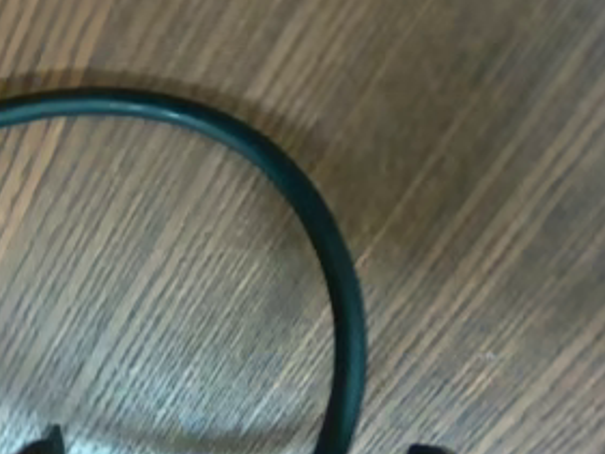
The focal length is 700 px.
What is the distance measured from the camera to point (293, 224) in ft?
0.438

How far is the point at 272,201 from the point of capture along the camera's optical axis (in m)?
0.134

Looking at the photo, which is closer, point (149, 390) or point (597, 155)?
point (597, 155)

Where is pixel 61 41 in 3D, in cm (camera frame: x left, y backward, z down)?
(4.9, -13.6, -3.7)

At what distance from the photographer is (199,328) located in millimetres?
140

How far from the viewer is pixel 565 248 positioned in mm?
126

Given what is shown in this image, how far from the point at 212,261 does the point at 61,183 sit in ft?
0.117

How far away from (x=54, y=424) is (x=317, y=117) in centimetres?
8.7

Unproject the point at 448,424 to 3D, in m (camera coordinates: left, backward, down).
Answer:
(-0.027, -0.134, 0.037)

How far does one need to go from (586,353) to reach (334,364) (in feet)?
0.146

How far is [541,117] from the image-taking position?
0.406 feet

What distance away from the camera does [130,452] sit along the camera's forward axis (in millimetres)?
146

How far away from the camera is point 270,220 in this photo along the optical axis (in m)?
0.134

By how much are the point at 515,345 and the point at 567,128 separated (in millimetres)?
39

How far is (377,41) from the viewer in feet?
0.415

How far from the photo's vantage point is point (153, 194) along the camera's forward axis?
137mm

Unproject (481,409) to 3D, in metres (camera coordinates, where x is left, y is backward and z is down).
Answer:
(-0.033, -0.132, 0.034)

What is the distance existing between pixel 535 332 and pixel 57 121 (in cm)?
10.0

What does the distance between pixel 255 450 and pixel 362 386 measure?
0.088ft
